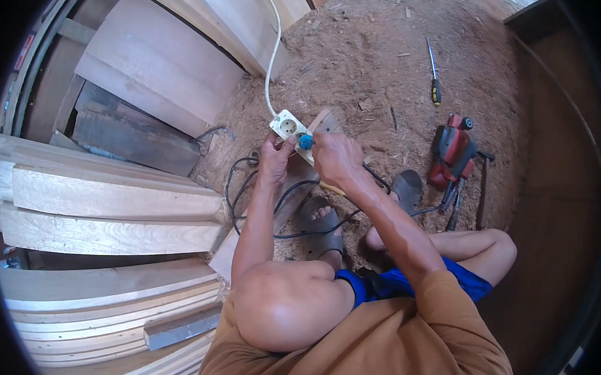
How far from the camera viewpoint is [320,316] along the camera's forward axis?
0.23m

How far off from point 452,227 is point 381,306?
432mm

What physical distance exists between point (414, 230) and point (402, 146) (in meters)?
0.37

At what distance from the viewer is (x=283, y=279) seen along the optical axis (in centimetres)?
24.8

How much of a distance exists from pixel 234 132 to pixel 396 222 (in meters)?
0.57

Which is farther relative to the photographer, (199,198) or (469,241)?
(199,198)

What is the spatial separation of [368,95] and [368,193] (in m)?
0.40

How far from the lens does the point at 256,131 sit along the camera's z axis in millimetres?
644

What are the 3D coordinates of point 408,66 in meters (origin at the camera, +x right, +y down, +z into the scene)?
(0.378, -0.431, 0.571)

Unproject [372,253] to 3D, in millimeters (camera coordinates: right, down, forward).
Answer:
(226, 206, 601)

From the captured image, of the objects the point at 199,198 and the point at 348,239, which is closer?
the point at 199,198

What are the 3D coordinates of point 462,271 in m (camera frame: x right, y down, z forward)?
(0.393, 0.203, 0.361)

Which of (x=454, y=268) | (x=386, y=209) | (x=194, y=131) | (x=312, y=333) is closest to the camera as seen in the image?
(x=312, y=333)

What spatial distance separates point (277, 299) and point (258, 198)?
25.6cm

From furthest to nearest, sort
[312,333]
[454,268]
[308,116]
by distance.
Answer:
1. [308,116]
2. [454,268]
3. [312,333]

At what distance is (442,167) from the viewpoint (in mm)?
525

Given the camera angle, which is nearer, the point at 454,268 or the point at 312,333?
the point at 312,333

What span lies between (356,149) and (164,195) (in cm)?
46.4

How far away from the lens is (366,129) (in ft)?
1.97

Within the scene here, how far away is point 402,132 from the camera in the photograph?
0.59 metres

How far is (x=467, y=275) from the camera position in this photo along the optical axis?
13.90 inches

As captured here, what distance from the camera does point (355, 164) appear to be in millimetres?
358

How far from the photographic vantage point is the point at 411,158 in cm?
58.9
